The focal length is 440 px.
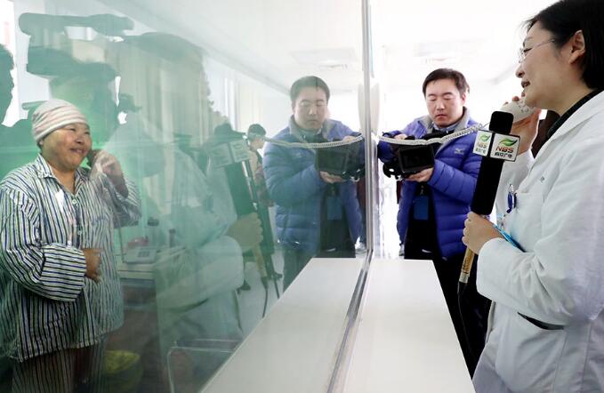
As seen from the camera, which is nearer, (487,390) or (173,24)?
(173,24)

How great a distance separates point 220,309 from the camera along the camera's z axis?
1.02 feet

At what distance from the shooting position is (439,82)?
210cm

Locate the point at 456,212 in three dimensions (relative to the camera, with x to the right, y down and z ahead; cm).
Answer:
(66, 7, 188)

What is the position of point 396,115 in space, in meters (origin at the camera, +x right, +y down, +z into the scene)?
(1.58, -1.37, 7.33)

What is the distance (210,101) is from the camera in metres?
0.29

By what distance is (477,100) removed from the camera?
754 centimetres

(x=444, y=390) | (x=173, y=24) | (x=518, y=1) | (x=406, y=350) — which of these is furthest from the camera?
(x=518, y=1)

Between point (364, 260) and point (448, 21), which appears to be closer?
point (364, 260)

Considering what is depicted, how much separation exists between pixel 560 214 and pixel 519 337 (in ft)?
1.01

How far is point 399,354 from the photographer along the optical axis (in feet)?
3.00

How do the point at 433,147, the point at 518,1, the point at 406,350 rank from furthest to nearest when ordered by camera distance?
1. the point at 518,1
2. the point at 433,147
3. the point at 406,350

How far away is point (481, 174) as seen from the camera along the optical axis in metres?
1.03

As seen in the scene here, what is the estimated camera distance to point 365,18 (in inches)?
62.1

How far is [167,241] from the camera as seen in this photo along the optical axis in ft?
0.78

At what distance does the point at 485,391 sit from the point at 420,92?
680 cm

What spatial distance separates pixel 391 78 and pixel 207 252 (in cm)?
720

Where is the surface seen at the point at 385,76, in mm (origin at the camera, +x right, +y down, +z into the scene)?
(1197, -1712, 6246)

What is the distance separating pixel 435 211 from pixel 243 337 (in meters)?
1.67

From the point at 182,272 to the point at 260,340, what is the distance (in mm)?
156

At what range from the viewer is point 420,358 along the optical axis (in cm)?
89

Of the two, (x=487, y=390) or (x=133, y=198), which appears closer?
(x=133, y=198)

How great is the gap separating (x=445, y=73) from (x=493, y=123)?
118 cm
